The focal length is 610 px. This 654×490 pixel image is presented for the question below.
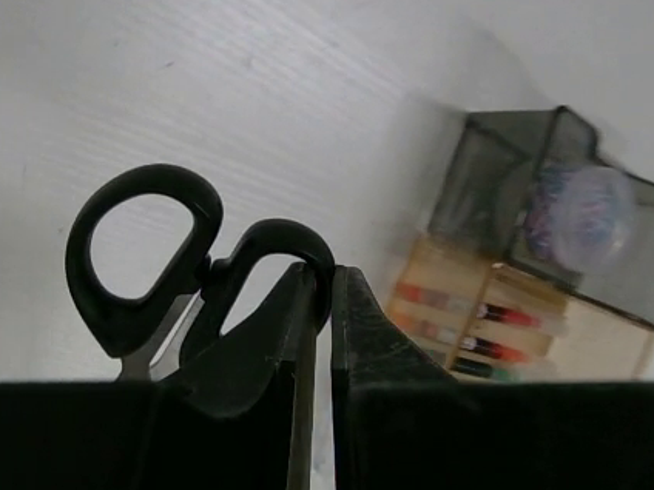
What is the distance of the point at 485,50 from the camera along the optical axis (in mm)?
322

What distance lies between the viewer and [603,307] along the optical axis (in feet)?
1.117

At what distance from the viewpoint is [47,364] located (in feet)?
0.845

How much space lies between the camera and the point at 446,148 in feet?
1.075

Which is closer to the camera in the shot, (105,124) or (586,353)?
(105,124)

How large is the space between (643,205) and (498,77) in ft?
0.463

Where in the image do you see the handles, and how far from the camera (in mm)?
(147, 256), 265 mm

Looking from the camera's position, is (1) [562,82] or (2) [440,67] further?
(1) [562,82]

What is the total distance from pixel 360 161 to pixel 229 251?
80mm

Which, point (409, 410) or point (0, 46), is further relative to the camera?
point (0, 46)

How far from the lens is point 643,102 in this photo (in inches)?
15.75

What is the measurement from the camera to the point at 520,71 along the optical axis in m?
0.339

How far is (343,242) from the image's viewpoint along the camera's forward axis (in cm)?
31.2

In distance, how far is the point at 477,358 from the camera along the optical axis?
0.375m

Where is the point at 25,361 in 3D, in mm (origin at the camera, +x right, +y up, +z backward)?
(-123, -47, -253)

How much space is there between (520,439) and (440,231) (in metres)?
0.293

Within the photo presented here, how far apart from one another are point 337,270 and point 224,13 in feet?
0.527

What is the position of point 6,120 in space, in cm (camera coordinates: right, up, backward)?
(-11.9, 4.6, -22.5)
